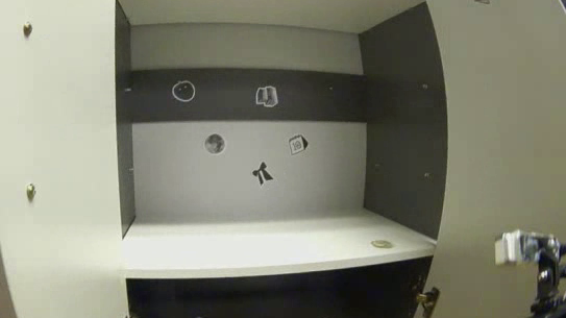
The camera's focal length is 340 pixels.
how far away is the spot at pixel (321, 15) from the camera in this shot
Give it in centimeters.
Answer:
About 61.1 cm.
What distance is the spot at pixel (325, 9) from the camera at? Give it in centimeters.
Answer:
Maybe 58.4 cm.
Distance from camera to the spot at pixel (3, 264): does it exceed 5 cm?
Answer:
Yes.
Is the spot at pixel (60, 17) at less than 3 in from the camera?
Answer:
No.
